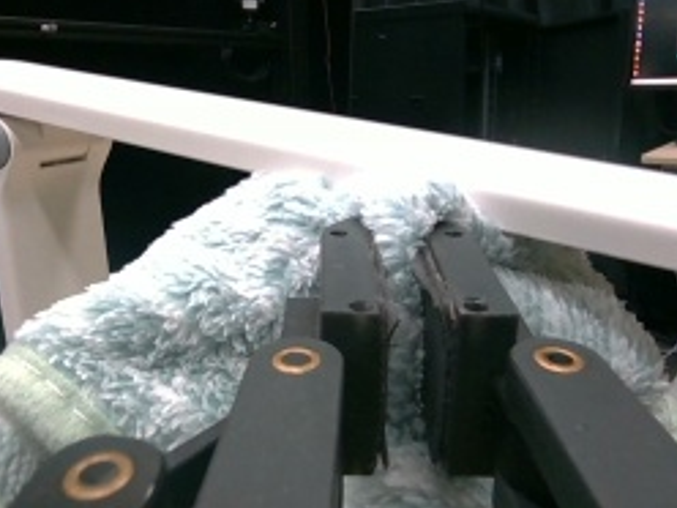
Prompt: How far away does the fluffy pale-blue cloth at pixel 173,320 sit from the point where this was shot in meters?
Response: 0.09

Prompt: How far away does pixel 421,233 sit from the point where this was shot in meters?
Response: 0.10

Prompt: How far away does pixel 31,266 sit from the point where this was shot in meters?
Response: 0.18

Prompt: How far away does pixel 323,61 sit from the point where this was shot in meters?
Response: 1.77

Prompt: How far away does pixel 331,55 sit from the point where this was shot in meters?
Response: 1.78

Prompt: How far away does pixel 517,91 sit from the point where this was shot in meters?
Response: 2.21

